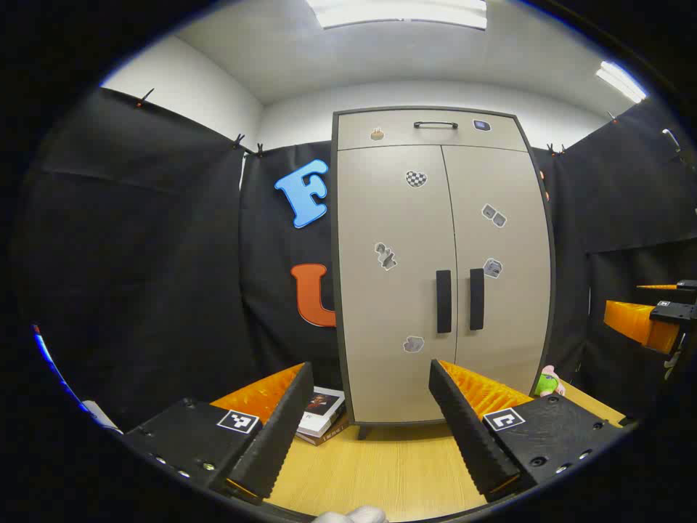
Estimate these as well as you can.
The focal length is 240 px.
- pixel of the cabinet: [443, 276]
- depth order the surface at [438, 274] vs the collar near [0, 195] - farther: Not found.
- pixel of the book: [319, 414]
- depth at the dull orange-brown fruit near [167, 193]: Not found.
- the small toy distance from viewpoint: 448mm.
